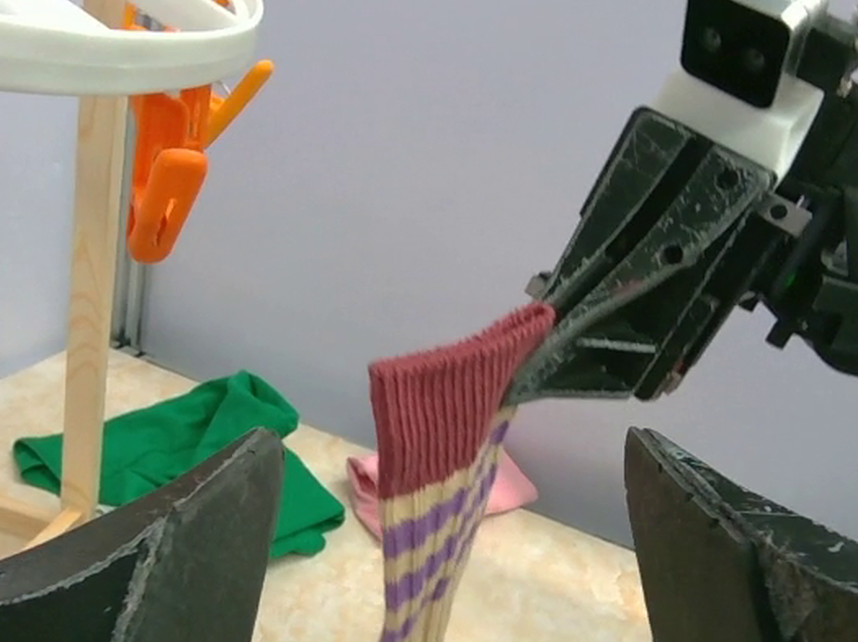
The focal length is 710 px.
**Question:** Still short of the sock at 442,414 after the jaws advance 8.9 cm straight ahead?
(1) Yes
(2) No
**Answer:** (2) No

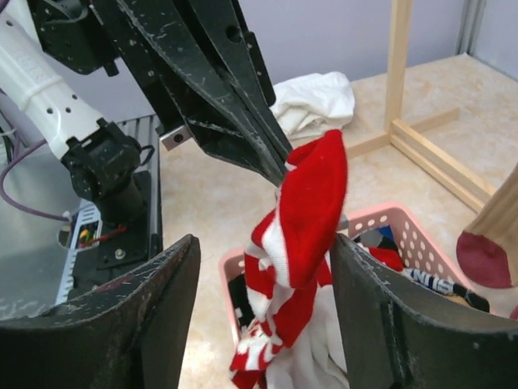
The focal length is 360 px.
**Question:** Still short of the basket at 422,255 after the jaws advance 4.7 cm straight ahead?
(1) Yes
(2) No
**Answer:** (1) Yes

